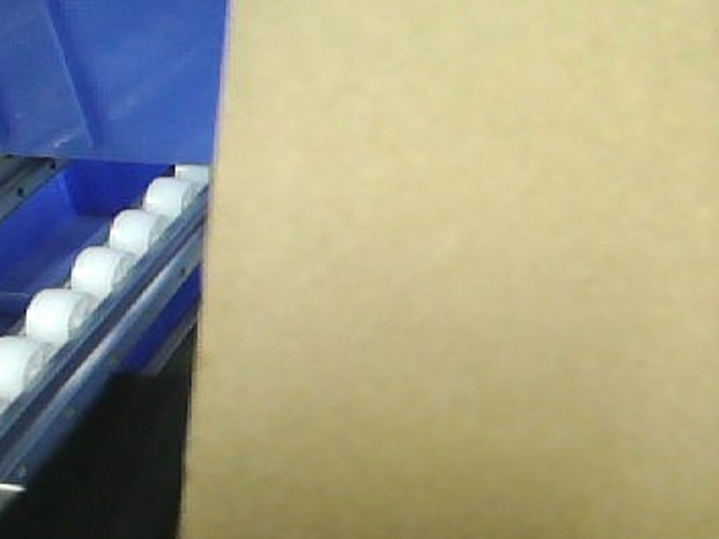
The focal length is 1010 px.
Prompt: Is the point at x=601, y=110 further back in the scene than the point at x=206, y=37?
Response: no

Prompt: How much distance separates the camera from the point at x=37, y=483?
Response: roughly 9.0 cm

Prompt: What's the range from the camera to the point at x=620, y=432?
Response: roughly 8.3 cm

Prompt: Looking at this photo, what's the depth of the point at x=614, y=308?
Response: roughly 8.3 cm

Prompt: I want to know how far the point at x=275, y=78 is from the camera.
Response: roughly 8.8 cm

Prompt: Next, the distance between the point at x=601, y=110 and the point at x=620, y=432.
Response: roughly 2.7 cm

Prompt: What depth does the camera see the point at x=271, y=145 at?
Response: roughly 8.8 cm

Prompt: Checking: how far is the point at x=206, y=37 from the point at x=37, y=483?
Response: roughly 48.0 cm

